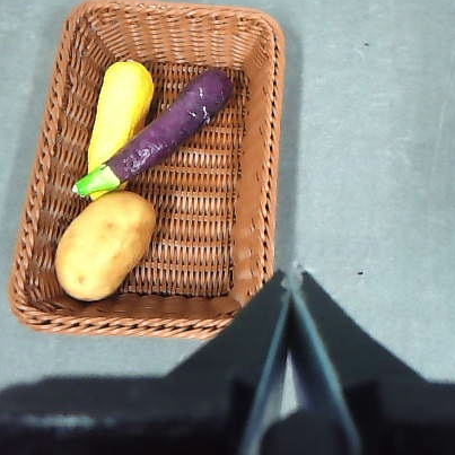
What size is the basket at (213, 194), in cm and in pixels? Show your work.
Actual span ≈ 29.1 cm
Edges: (137, 334), (157, 1)
Span in pixels = sqrt((157 - 137)^2 + (334 - 1)^2) = 334 px
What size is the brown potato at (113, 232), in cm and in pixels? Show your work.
Actual span ≈ 8.8 cm
Edges: (66, 290), (141, 198)
Span in pixels = sqrt((141 - 66)^2 + (290 - 198)^2) = 119 px
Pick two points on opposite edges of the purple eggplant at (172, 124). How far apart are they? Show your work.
Actual span ≈ 15.3 cm
Edges: (97, 191), (227, 77)
Span in pixels = sqrt((227 - 97)^2 + (191 - 77)^2) = 173 px
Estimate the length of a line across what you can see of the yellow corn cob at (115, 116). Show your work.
Actual span ≈ 3.8 cm
Edges: (97, 112), (142, 123)
Span in pixels = sqrt((142 - 97)^2 + (123 - 112)^2) = 46 px
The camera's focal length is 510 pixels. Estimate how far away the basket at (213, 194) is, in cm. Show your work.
Depth = focal length * actual span / span in pixels = 510 * 29.1 / 334 = 44.4 cm
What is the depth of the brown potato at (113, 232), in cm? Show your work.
Depth = focal length * actual span / span in pixels = 510 * 8.8 / 119 = 37.7 cm
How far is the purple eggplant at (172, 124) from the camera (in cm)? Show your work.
Depth = focal length * actual span / span in pixels = 510 * 15.3 / 173 = 45.1 cm
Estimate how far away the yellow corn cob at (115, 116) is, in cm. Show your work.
Depth = focal length * actual span / span in pixels = 510 * 3.8 / 46 = 42.1 cm
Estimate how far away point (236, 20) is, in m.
0.47
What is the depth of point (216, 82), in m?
0.46
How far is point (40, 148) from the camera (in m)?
0.42
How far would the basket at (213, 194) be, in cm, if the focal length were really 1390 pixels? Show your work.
Depth = focal length * actual span / span in pixels = 1390 * 29.1 / 334 = 121.1 cm
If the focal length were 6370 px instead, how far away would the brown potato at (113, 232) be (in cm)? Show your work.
Depth = focal length * actual span / span in pixels = 6370 * 8.8 / 119 = 471.1 cm
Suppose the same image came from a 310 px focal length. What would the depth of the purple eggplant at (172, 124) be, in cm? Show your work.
Depth = focal length * actual span / span in pixels = 310 * 15.3 / 173 = 27.4 cm
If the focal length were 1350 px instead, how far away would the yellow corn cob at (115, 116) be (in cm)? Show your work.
Depth = focal length * actual span / span in pixels = 1350 * 3.8 / 46 = 111.5 cm
